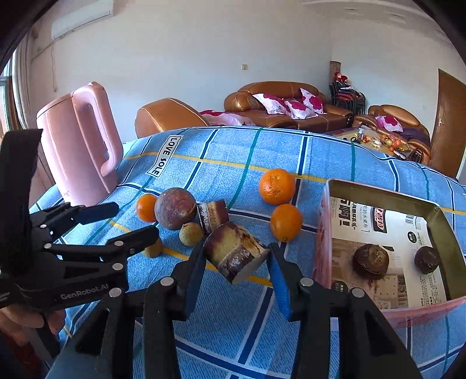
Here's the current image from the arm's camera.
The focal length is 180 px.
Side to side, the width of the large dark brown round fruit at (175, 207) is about 4.8cm.
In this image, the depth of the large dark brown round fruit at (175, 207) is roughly 18.1cm.
